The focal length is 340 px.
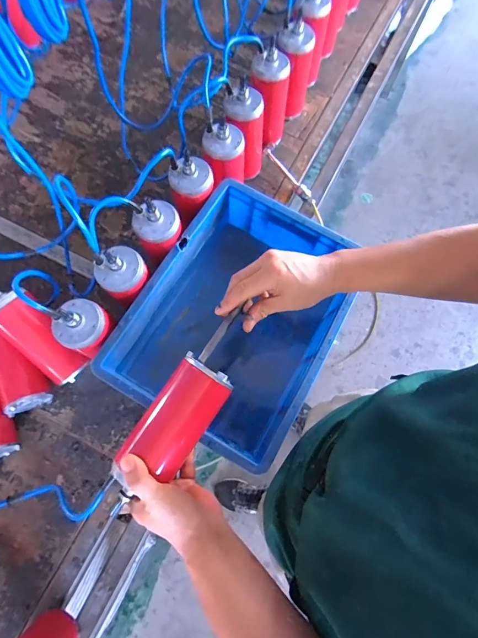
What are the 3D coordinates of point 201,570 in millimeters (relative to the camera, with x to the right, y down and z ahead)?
(-40, 270, 364)

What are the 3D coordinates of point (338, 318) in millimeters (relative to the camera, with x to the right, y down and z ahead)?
(154, -1, 526)

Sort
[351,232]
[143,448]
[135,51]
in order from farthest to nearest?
[351,232] > [135,51] > [143,448]

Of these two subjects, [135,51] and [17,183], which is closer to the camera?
[17,183]

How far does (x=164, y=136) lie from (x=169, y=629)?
1.539 metres

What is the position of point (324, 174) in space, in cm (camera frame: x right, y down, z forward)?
(19.3, -32.6, 77.3)

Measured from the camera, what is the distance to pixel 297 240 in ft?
2.040

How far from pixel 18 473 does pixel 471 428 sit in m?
0.678

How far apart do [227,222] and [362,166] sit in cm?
134.3

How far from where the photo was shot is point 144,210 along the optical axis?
21.24 inches

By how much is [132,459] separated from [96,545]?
0.956 ft

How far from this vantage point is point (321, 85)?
2.845 ft

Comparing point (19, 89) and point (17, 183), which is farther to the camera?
point (17, 183)

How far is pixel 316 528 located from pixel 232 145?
22.61 inches

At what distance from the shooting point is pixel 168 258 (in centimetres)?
56.0

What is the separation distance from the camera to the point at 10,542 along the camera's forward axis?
21.97 inches

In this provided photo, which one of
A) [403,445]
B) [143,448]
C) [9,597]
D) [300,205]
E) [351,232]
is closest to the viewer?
[403,445]

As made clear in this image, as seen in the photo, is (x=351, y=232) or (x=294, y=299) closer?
(x=294, y=299)

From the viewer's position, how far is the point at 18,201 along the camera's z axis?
29.80 inches

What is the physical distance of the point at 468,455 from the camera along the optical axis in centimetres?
22.3

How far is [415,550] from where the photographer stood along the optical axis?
21.8cm

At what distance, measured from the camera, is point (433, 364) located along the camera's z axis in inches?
56.29

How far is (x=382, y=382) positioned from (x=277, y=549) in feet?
3.590
